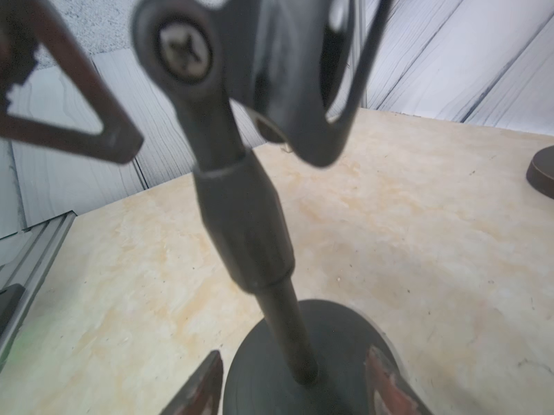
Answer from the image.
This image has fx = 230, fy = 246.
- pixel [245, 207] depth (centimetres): 6.4
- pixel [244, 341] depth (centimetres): 16.4
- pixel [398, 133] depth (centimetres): 44.3
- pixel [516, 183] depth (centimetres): 25.3
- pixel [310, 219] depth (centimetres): 29.4
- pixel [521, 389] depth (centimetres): 11.7
